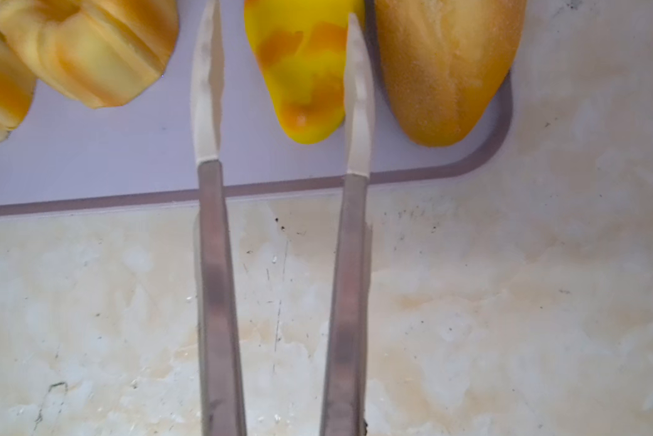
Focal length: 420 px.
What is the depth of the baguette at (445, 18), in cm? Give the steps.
Actual size ≈ 6.0 cm
Edge pixels: (376, 18), (523, 18)
Apparent size = 523 - 376 = 147 px
Distance = focal length * actual size / apparent size = 420 * 6.0 / 147 = 17.1 cm
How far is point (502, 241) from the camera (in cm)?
21.6
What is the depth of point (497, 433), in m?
0.21
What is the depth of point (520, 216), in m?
0.21
